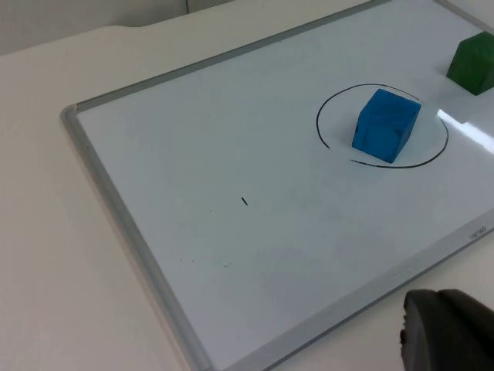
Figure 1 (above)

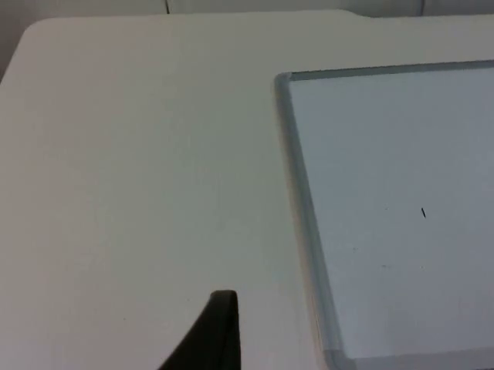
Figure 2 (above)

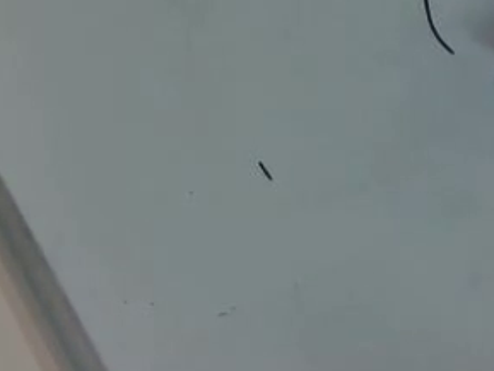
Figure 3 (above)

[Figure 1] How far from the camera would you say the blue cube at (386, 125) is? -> I'd estimate 48.6 cm.
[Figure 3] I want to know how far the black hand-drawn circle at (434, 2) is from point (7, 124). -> approx 23.0 cm
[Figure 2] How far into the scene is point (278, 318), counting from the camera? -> The depth is 40.4 cm.
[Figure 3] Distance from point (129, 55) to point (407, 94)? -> They're about 14.3 cm apart.
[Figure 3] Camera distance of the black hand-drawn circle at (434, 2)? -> 55.2 cm, roughly.
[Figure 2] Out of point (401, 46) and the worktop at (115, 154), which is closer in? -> The worktop at (115, 154) is closer.
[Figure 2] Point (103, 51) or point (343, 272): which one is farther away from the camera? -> Point (103, 51) lies farther out.
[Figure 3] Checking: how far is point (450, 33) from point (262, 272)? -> I'd say 17.5 cm.
